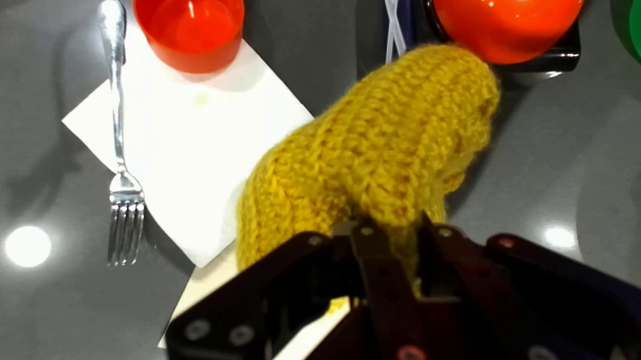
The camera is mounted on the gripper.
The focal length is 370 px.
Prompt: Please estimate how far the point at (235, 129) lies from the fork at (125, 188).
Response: 10.2 centimetres

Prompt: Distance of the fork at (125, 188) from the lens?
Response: 30.0 centimetres

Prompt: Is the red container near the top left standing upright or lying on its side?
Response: It is standing upright with its open top facing up.

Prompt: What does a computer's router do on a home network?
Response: It passes data between the devices at home and the internet.

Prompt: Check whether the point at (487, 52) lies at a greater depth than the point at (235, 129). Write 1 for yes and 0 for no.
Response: 0

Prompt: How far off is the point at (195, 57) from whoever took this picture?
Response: 26.3 centimetres

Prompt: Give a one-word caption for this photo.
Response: Tabletop

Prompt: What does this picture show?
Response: A dark gripper is at a yellow knitted item above a grey surface with a fork, white napkin-like sheets and some red objects.

